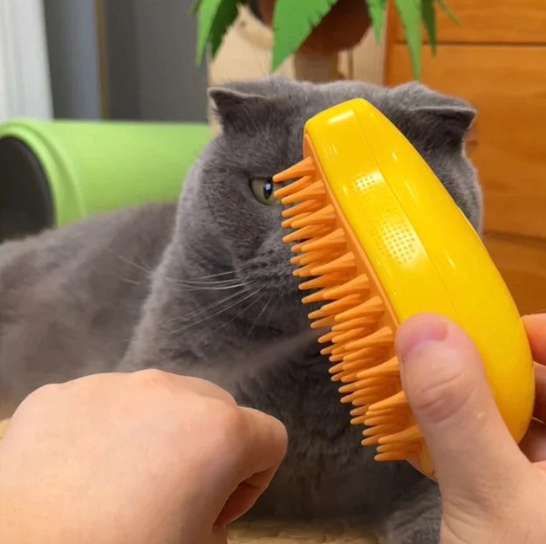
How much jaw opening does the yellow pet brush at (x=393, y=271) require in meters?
about 0.056 m
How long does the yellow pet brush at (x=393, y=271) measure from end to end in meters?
about 0.115 m
